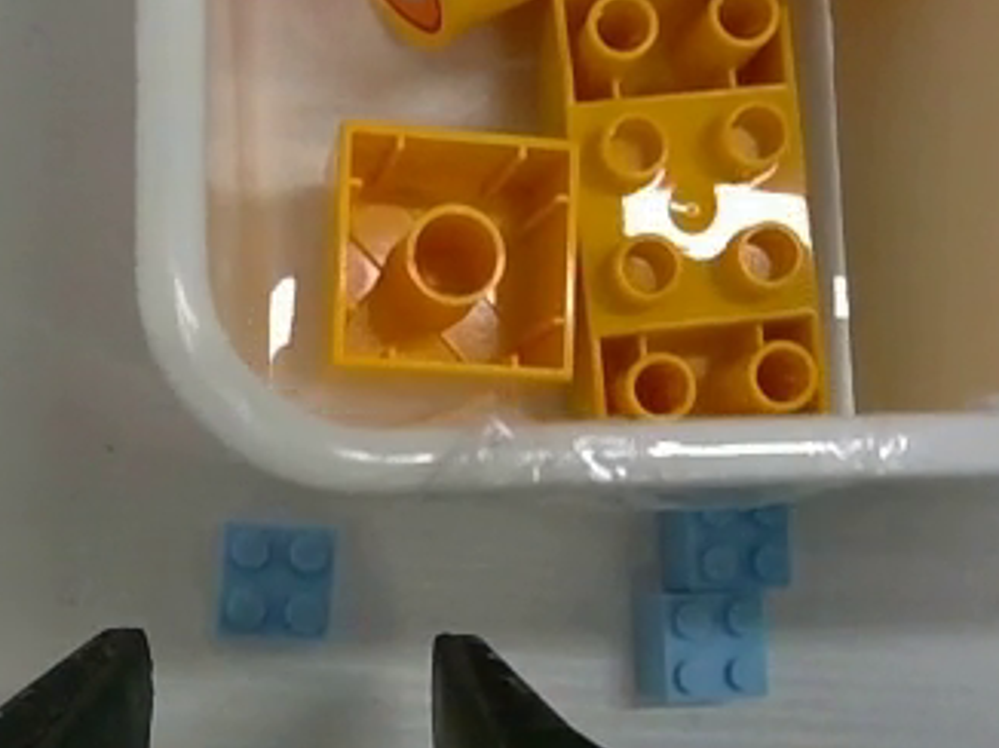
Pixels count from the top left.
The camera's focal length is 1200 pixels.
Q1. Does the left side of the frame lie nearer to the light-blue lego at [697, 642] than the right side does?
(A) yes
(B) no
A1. (B)

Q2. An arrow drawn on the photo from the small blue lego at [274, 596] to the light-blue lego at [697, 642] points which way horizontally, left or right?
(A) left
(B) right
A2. (B)

